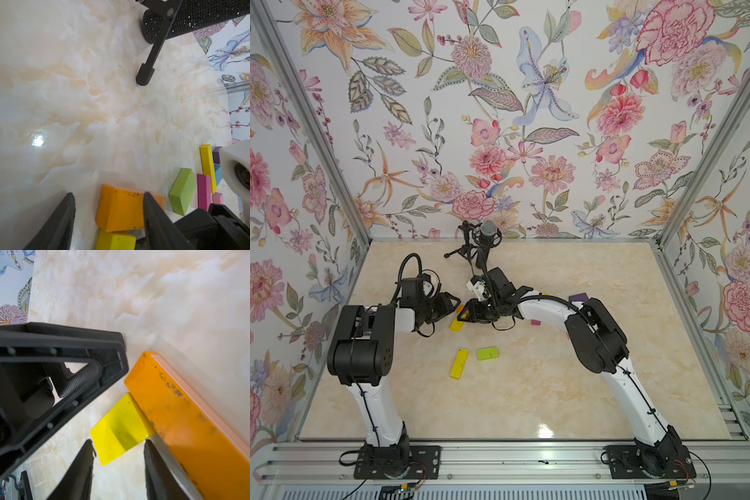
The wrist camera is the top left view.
Q: Must the end effector translate rightward to align with the magenta block at pixel (204, 190)?
A: Yes
B: No
A: A
Q: The scuffed orange block at pixel (119, 208) closer than 40 mm to the fingertips?
A: Yes
B: No
A: A
Q: Would a 70 mm advance of the TCP along its approach vector fall short of the magenta block at pixel (204, 190)?
A: Yes
B: No
A: A
